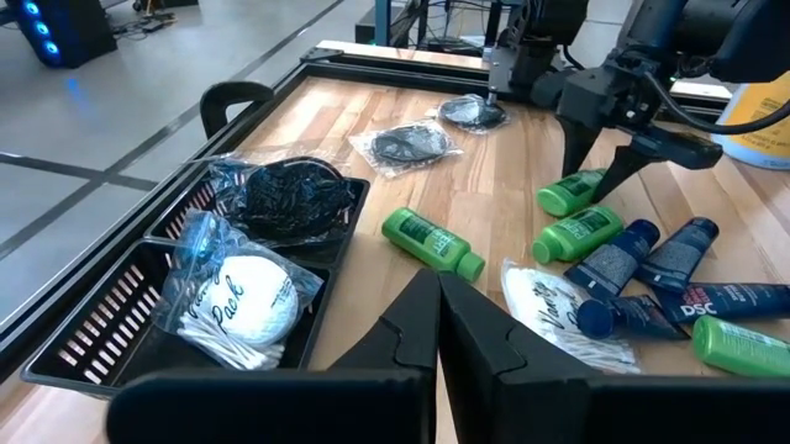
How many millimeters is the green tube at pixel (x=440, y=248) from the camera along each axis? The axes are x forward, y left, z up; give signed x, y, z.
[359, -38, -21]
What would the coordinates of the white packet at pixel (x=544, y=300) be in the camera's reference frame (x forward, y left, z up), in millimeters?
[304, -112, -58]
